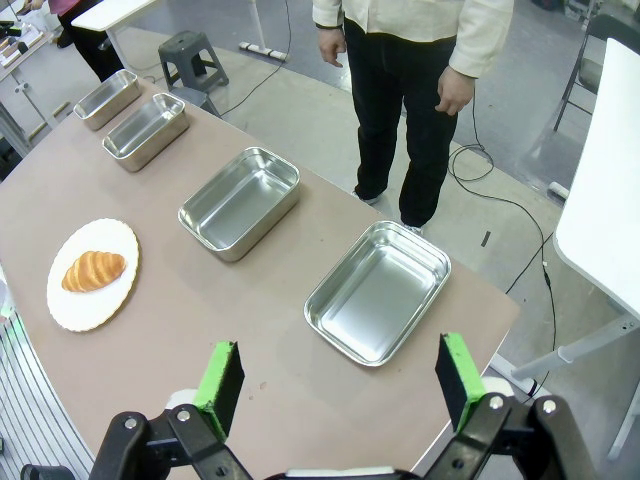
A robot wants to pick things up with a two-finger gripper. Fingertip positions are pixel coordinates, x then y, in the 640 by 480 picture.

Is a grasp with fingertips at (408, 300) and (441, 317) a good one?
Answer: Yes

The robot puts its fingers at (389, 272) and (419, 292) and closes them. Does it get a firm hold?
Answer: No

